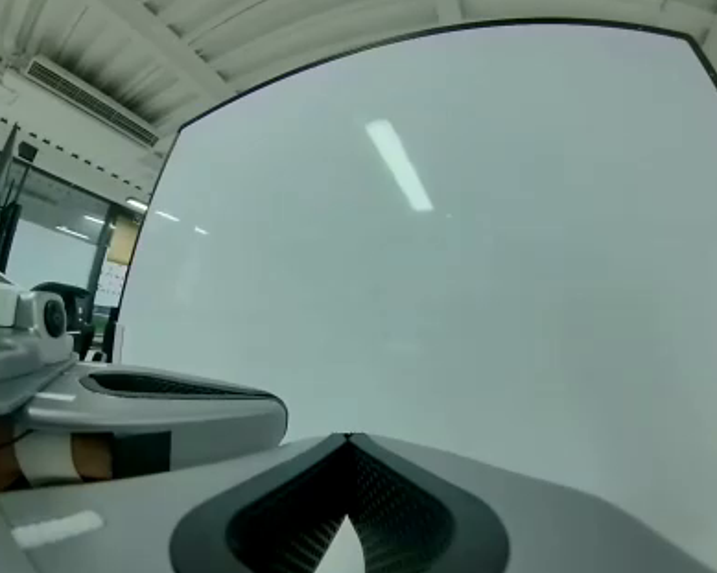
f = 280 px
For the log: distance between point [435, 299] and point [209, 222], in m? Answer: 0.453 m
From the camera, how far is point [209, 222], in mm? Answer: 503 mm
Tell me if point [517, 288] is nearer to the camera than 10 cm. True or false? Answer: False
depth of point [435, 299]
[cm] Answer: 28.4 cm
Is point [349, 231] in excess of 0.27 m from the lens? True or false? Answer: True
